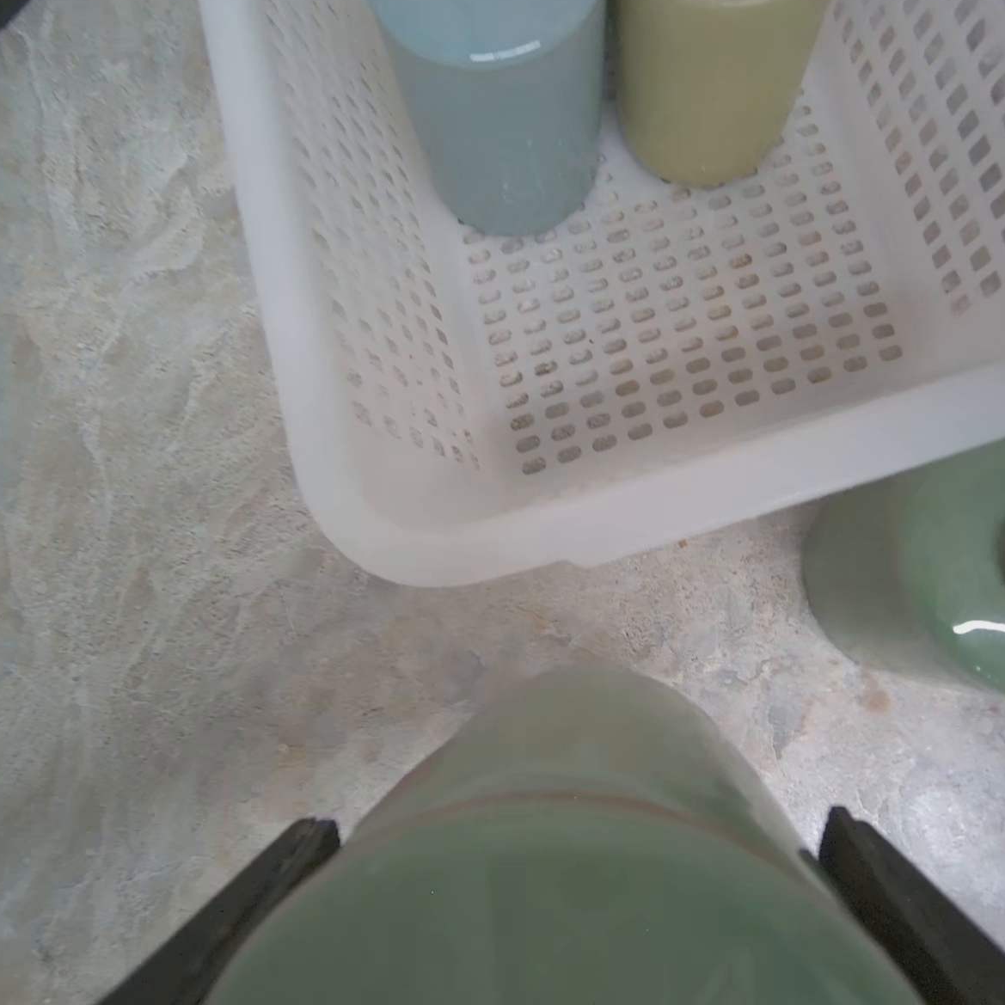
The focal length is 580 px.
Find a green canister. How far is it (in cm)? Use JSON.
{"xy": [714, 32], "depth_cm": 19.0}
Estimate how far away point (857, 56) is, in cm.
25.0
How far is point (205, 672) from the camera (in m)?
0.242
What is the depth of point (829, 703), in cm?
22.6
